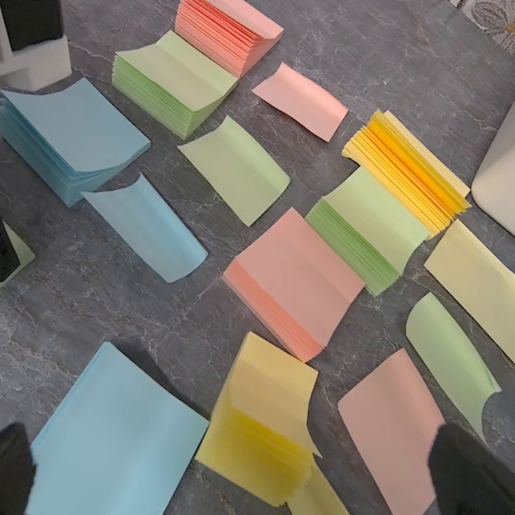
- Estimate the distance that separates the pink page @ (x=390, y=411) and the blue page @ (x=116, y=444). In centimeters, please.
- Roughly 17.9 cm in a straight line.
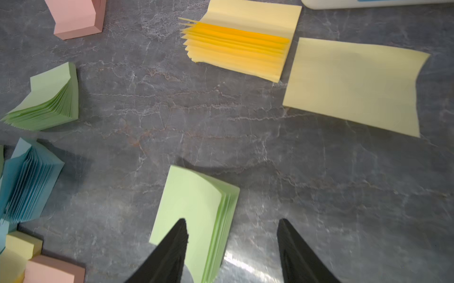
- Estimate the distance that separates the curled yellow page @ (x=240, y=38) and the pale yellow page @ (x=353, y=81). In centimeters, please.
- Roughly 11.5 cm in a straight line.
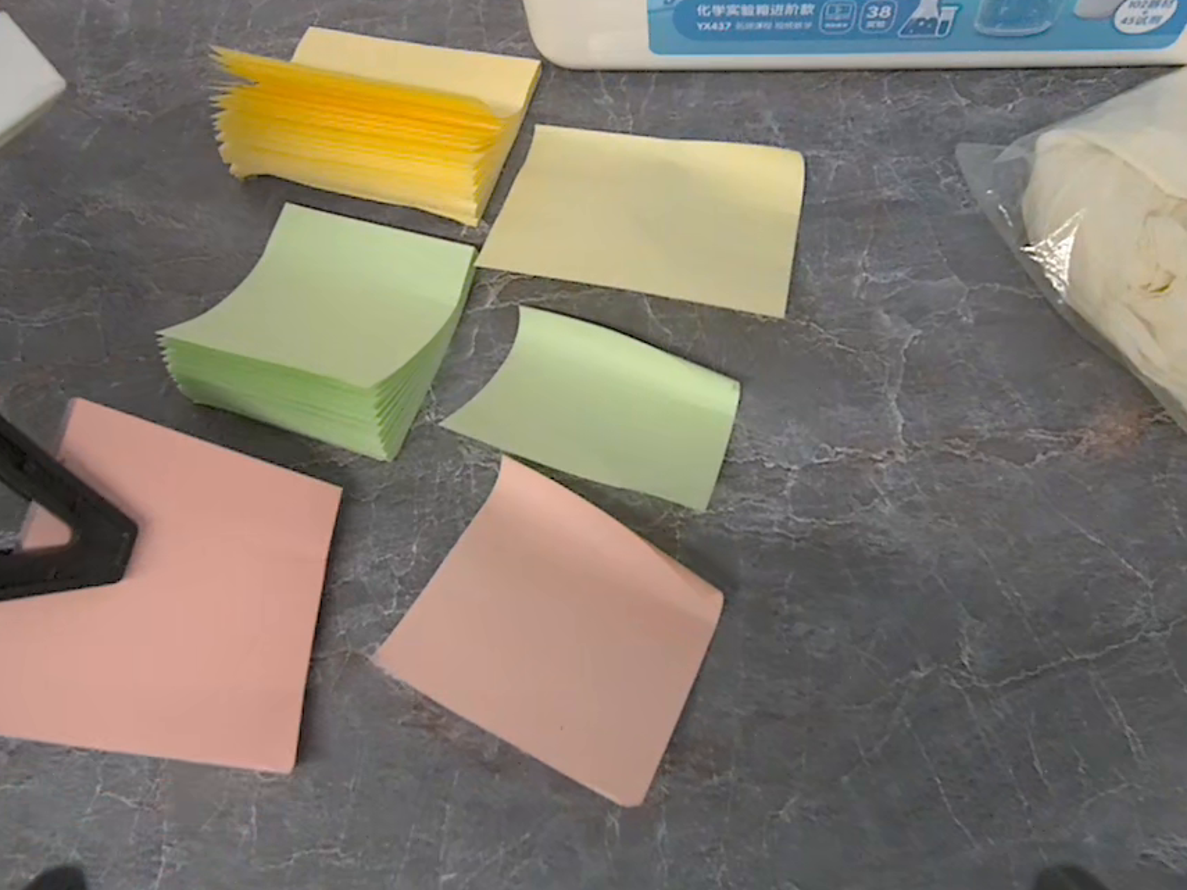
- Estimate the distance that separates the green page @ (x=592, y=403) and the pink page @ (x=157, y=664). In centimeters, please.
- Roughly 14.4 cm in a straight line.
